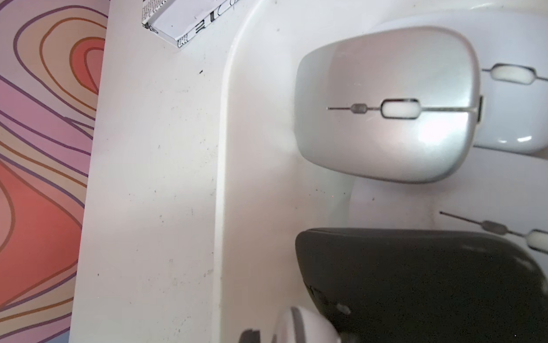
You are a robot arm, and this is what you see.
Question: what is distance of point (423, 269) to the camera
In m, please. Just the number.
Answer: 0.094

Question: Measure the straight-line distance from the black mouse near (423, 304) to point (522, 203). In m, please. Just the number.
Answer: 0.049

Question: Range to point (3, 342) in m? Just the number.
Answer: 0.386

Question: Which is farther from the spot the photo was taken from, the black mouse near (423, 304) or point (280, 299)?
Answer: point (280, 299)

Question: distance from camera to point (392, 93) in m? Just the number.
Answer: 0.109

Question: Would you say point (202, 240) lies more than 0.2 m from where the camera is? Reply YES or NO.
Answer: YES

Question: How far from the camera would you say point (73, 152) is in m? Just the number.
Answer: 0.477

Question: I'd like the distance from the camera to point (522, 203). In m, please. Just the number.
Answer: 0.093

